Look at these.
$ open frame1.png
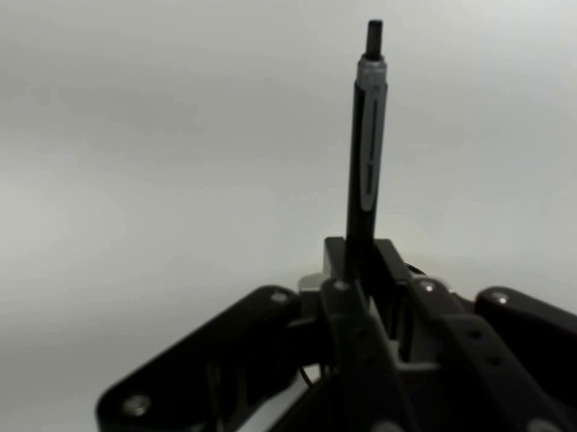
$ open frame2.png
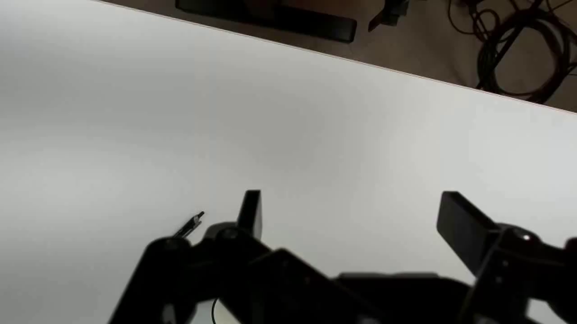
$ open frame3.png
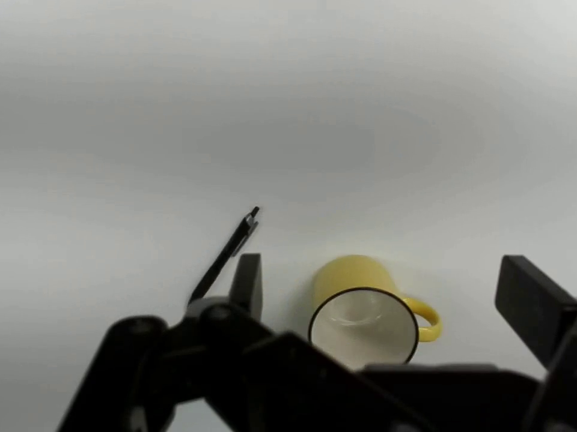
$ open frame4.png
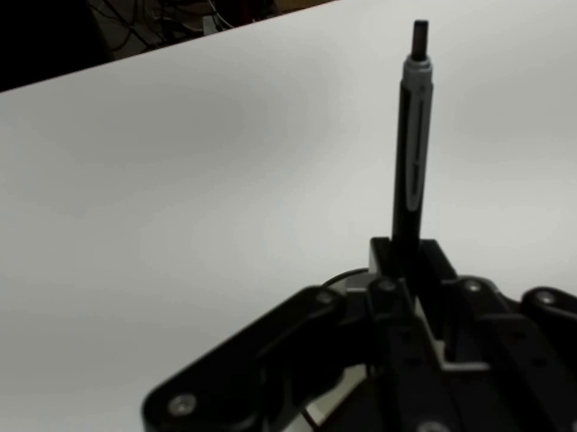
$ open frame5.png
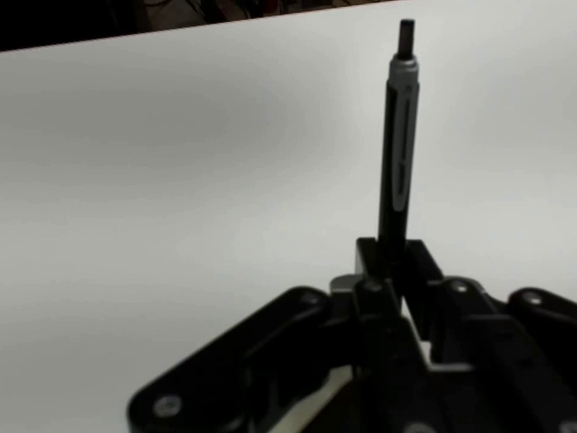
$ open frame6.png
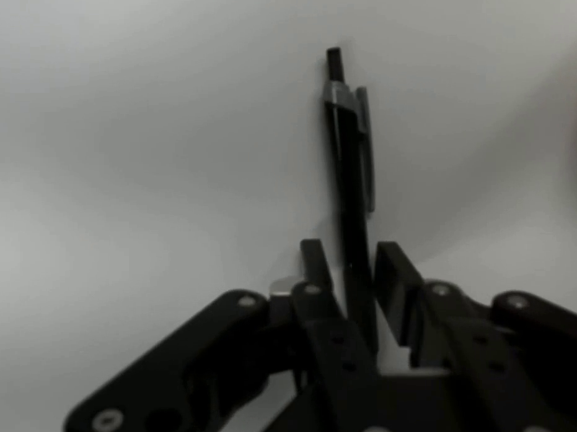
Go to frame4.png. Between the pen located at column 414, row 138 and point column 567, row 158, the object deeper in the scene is point column 567, row 158.
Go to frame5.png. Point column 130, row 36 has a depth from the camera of 43 cm.
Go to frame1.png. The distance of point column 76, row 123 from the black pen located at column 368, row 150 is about 30 cm.
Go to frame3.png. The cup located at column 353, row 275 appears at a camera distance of 40 cm.
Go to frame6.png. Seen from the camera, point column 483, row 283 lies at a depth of 19 cm.
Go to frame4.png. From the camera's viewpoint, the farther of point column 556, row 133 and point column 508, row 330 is point column 556, row 133.
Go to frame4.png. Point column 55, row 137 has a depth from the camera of 38 cm.
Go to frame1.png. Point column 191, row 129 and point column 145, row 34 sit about 8 cm from each other.
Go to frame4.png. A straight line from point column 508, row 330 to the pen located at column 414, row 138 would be 7 cm long.
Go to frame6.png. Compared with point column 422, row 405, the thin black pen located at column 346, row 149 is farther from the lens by 7 cm.
